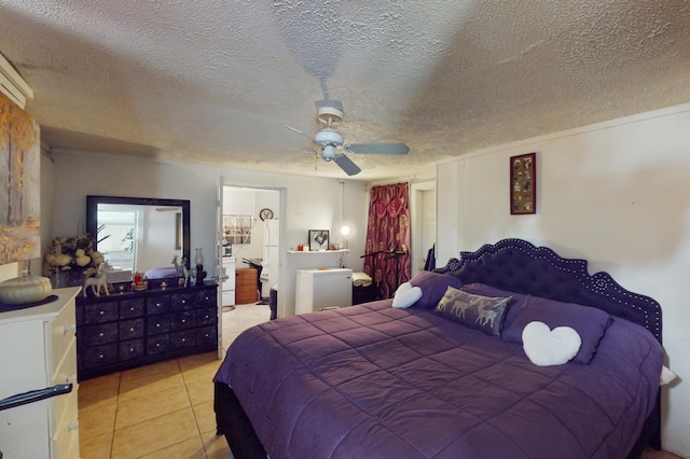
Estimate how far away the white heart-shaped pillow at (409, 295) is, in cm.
299.2
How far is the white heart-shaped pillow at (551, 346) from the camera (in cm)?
186.7
